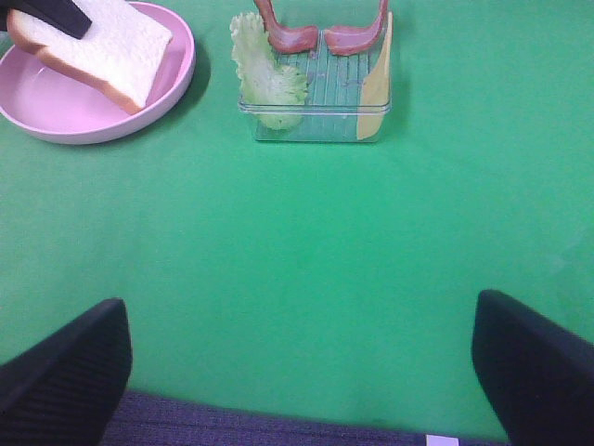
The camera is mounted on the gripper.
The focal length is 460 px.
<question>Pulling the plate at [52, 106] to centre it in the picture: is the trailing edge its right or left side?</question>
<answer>Left</answer>
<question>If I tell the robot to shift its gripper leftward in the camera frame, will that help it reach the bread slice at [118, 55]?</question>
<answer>Yes</answer>
